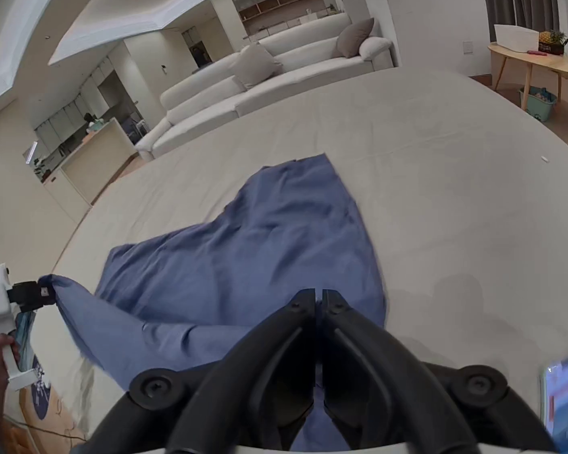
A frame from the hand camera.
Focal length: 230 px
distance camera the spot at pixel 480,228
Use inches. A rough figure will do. The depth is 8 in.
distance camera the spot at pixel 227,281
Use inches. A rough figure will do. The depth is 13 in.
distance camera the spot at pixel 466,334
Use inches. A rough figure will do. The depth is 6 in.
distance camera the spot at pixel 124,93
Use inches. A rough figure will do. The depth is 154 in.
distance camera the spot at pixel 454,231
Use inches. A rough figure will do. The depth is 9 in.
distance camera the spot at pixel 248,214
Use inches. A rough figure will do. The depth is 15 in.
